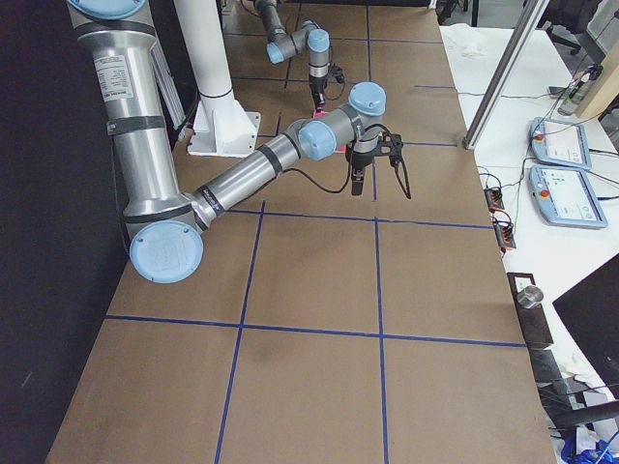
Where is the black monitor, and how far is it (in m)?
(589, 309), 0.887 m
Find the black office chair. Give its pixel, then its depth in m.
(573, 15), 2.998 m
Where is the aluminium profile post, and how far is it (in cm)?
(519, 43), 108.0 cm
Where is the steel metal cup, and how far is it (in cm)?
(531, 297), 108.6 cm
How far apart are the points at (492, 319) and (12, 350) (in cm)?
123.4
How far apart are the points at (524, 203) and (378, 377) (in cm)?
94.9
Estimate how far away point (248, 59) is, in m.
1.809
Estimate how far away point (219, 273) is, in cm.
111.9
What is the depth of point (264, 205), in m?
1.271
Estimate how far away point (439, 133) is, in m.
1.498
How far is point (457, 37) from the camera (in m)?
2.141
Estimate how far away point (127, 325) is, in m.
1.024
